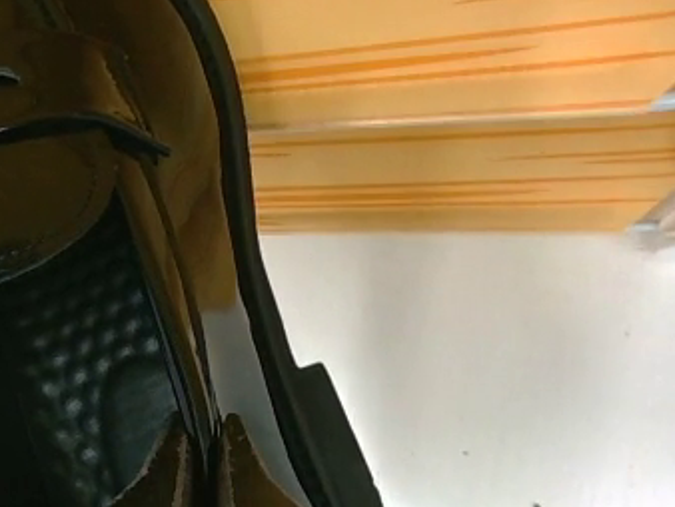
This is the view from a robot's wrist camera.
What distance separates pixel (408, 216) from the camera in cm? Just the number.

34.7

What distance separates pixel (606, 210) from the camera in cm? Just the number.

32.0

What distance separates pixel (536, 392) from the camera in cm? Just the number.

33.2

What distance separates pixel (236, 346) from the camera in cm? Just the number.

15.0

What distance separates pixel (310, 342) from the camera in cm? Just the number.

36.0

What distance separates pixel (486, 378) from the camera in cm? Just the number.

33.8

